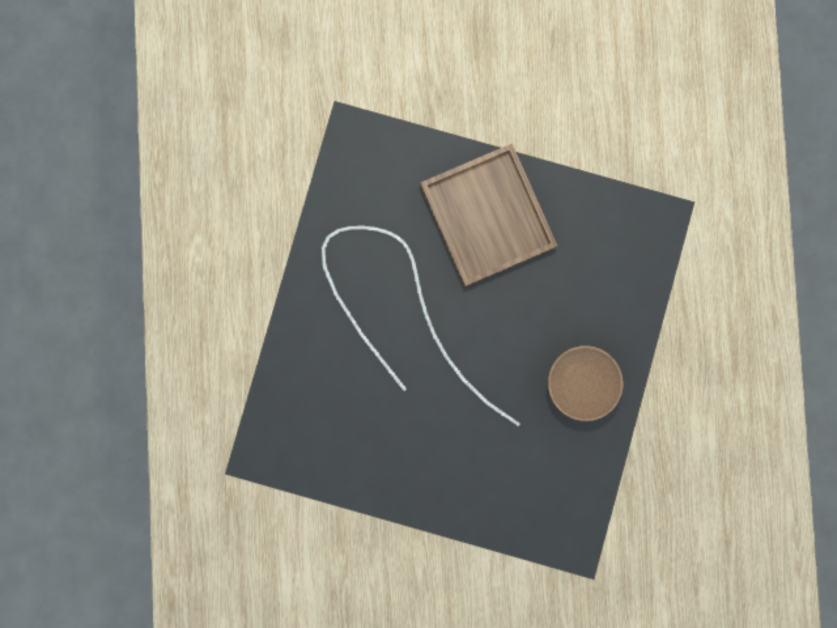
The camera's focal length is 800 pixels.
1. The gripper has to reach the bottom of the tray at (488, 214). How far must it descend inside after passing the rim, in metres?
0.011m
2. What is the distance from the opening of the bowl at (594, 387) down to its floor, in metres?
0.020m
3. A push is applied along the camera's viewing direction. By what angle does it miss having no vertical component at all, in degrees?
87°
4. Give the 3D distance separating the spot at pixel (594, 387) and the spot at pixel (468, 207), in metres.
0.255m
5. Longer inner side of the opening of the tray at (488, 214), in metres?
0.119m
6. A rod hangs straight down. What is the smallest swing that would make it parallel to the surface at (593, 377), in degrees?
89°
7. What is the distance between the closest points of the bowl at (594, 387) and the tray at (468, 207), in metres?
0.114m
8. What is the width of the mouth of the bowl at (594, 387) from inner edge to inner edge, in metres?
0.080m
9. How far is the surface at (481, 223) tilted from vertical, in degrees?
90°
